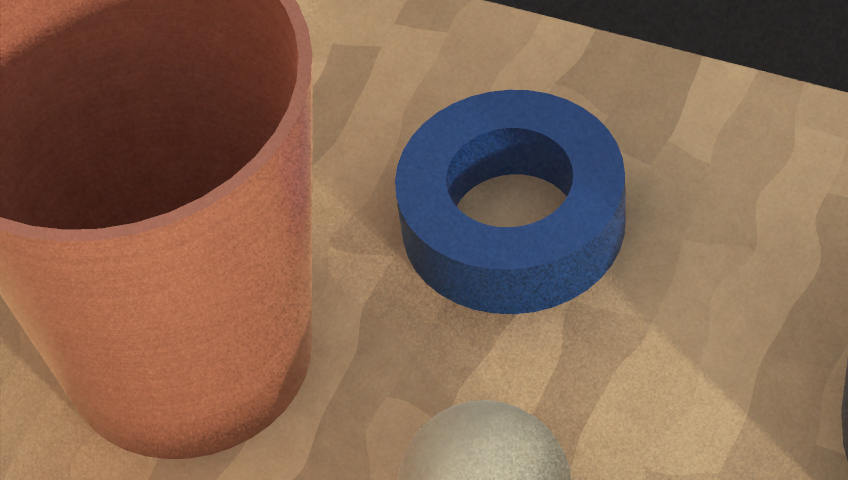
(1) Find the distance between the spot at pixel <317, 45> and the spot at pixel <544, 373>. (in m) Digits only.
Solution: 0.127
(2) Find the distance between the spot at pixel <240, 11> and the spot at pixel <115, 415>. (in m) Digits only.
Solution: 0.100
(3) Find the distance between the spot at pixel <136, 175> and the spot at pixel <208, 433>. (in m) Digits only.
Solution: 0.068
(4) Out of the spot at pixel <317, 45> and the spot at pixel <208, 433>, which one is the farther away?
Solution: spot at pixel <317, 45>
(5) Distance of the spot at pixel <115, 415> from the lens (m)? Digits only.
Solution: 0.521
